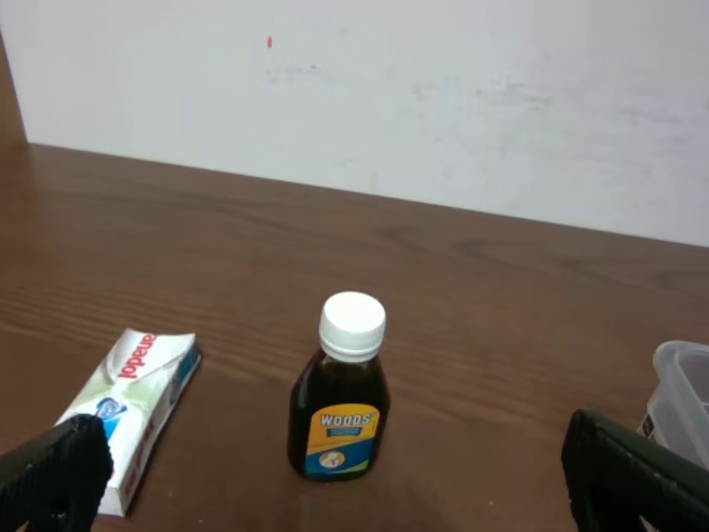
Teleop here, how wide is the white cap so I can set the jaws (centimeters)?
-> 2.9 cm
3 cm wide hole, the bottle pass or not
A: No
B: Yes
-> A: No
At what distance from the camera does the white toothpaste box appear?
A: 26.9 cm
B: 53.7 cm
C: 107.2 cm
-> A: 26.9 cm
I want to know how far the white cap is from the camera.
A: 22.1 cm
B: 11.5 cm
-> A: 22.1 cm
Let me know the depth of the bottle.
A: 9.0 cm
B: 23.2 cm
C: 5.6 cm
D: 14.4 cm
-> B: 23.2 cm
